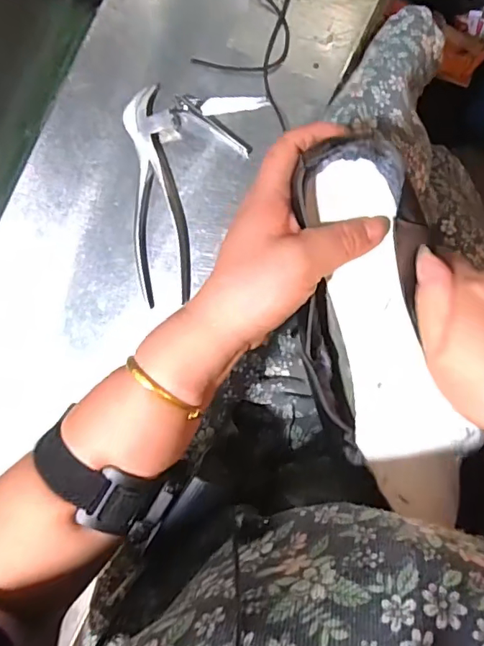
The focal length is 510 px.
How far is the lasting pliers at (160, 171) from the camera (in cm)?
45.6
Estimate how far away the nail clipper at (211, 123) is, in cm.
46.0
